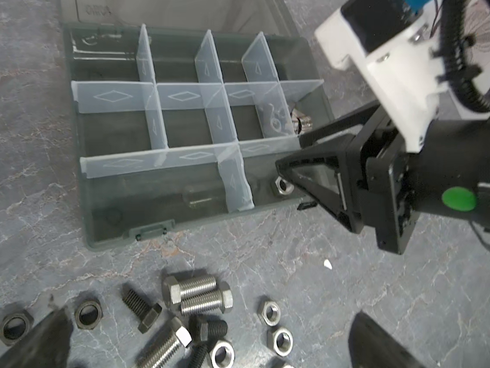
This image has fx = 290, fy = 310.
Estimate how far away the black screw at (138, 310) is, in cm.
24.4
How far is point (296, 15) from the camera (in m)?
0.470
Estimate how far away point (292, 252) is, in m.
0.342
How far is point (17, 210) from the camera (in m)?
0.254
